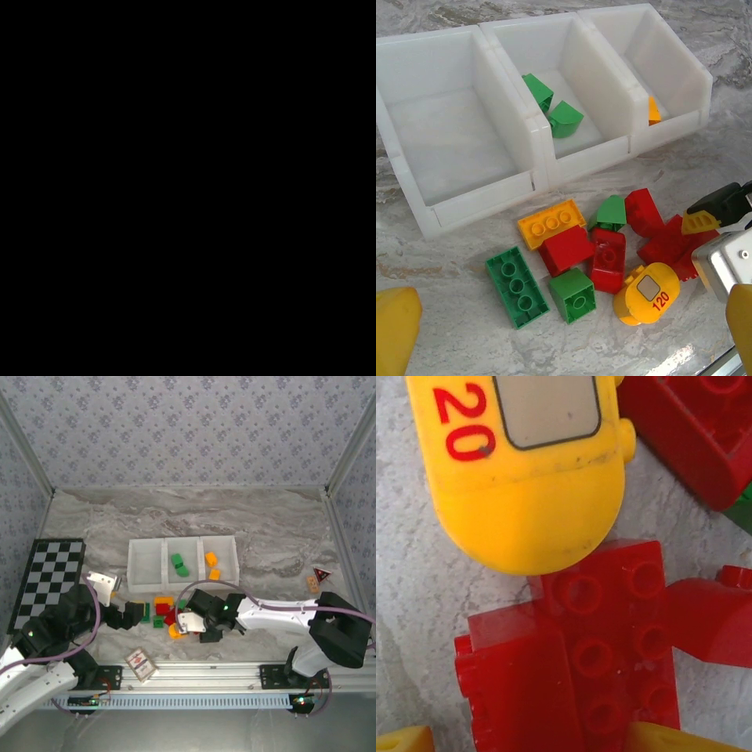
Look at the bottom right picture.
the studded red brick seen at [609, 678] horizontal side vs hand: right
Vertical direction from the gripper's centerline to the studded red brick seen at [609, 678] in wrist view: up
